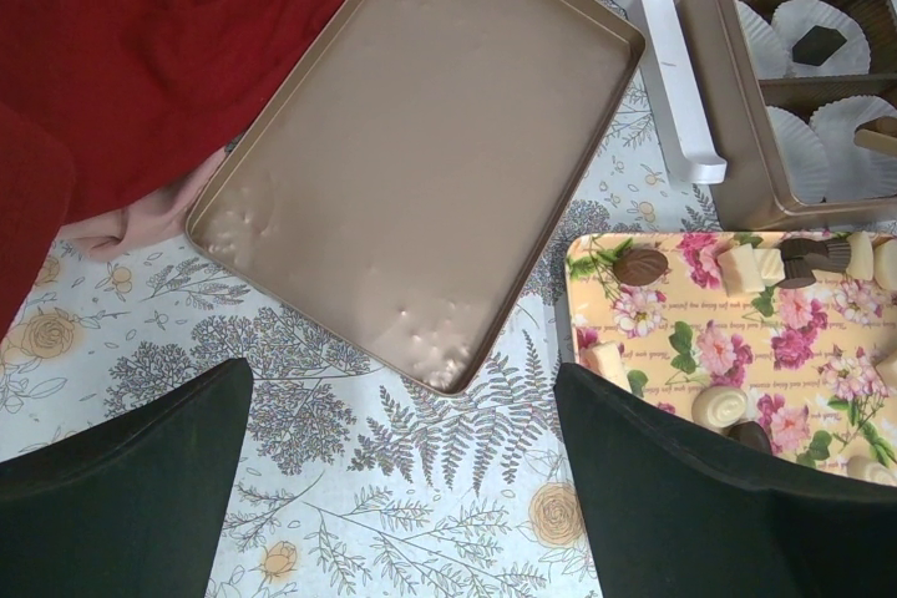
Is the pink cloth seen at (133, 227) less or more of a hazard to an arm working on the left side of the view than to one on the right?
more
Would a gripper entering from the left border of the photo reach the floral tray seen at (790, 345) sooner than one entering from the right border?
no
